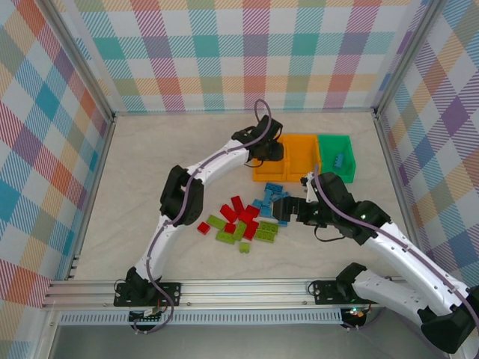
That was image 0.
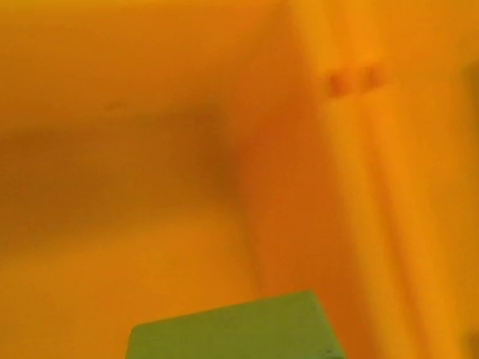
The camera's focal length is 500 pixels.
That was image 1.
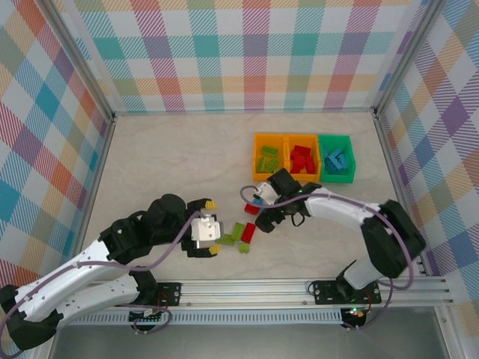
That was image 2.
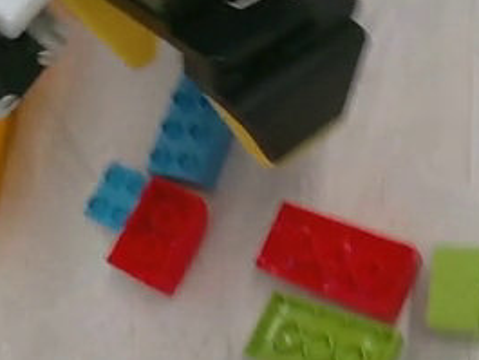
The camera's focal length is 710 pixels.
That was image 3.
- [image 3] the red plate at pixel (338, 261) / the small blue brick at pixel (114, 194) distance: 12.5cm.
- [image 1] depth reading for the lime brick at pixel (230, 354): 7.0cm.
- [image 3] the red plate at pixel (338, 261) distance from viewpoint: 29.5cm.
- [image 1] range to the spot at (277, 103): 13.4cm.
